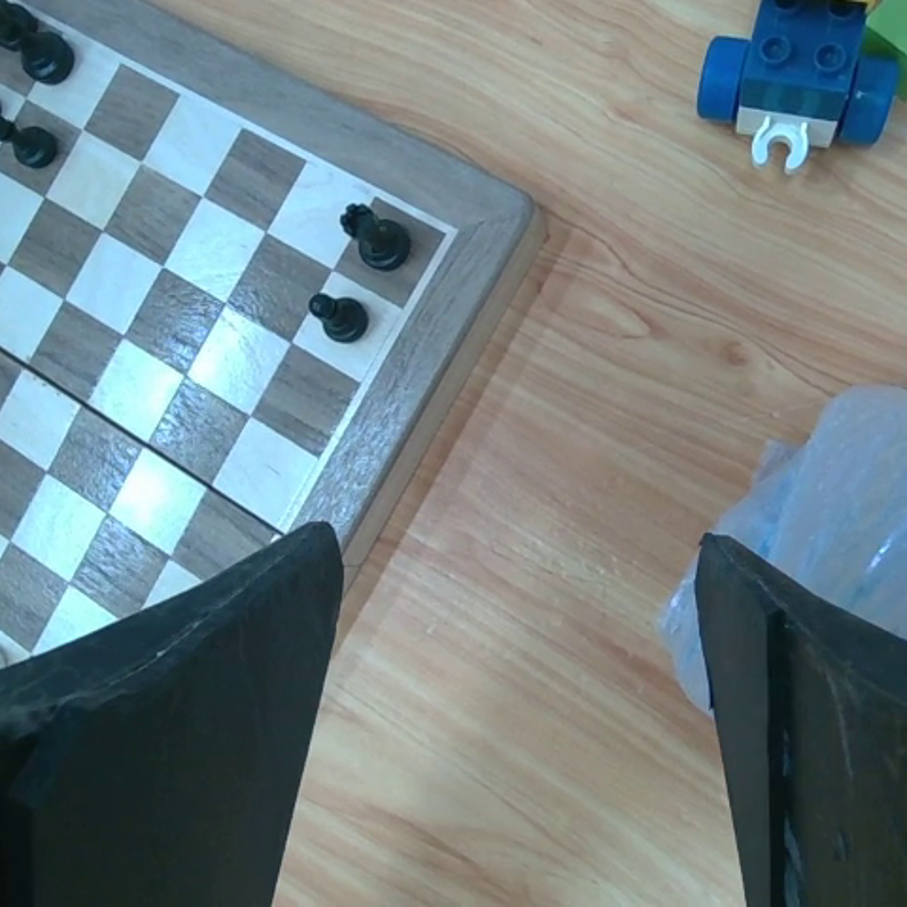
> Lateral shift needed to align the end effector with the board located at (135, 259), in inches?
left 5.9 in
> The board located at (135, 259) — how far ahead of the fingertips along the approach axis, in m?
about 0.165 m
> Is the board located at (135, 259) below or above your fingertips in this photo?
above
